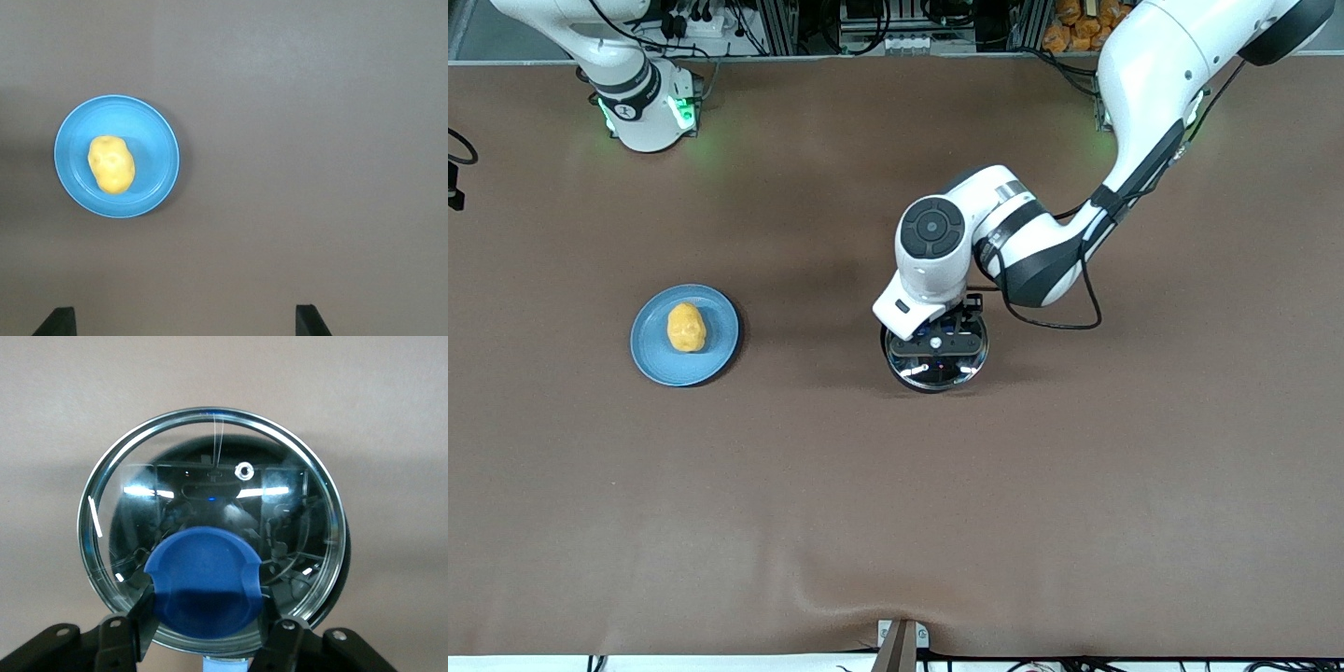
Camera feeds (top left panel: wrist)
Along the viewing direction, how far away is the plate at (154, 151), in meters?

0.600 m

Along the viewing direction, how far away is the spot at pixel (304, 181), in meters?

0.629 m

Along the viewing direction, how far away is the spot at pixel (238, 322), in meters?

0.675 m

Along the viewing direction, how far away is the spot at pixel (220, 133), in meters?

0.608 m

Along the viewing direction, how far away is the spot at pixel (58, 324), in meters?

0.130 m

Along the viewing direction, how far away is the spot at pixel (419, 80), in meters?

0.605 m

